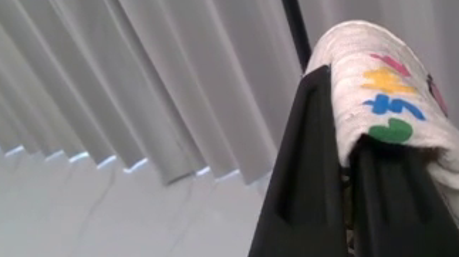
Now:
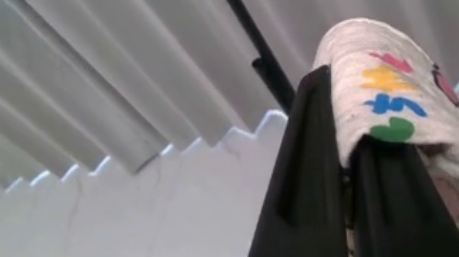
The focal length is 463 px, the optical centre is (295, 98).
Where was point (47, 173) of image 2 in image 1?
[86, 156]
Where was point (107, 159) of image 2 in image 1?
[144, 161]
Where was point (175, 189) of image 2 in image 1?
[198, 215]
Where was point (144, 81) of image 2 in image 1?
[202, 102]
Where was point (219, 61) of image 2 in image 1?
[279, 106]
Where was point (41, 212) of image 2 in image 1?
[70, 191]
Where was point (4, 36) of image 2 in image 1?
[89, 22]
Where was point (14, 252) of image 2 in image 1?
[34, 222]
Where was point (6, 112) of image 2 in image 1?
[68, 89]
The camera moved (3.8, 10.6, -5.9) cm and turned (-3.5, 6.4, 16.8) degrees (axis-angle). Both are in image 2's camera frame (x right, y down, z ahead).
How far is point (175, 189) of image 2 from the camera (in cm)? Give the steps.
Same point in image 1: (198, 215)
Lens distortion: small
With the camera's turn undone = (198, 215) rotated by (3.5, -6.4, -16.8) degrees = (180, 219)
Shift in y = 219 - 189 = 30 px
Pixels from centre = 219 - 98 = 121 px
Depth = (focal length * move down - pixels from centre * move ahead) / shift = (463 * 10.6 - 121 * (-5.9)) / 30 = (4907.8 - (-713.9)) / 30 = 5621.7 / 30 = 187.4 cm
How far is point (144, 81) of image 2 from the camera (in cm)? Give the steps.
Same point in image 1: (202, 102)
Lens distortion: small
With the camera's turn undone = (202, 102) rotated by (3.5, -6.4, -16.8) degrees = (149, 109)
Shift in y = 109 - 81 = 28 px
Pixels from centre = 109 - 98 = 11 px
Depth = (focal length * move down - pixels from centre * move ahead) / shift = (463 * 10.6 - 11 * (-5.9)) / 28 = (4907.8 - (-64.9)) / 28 = 4972.7 / 28 = 177.6 cm
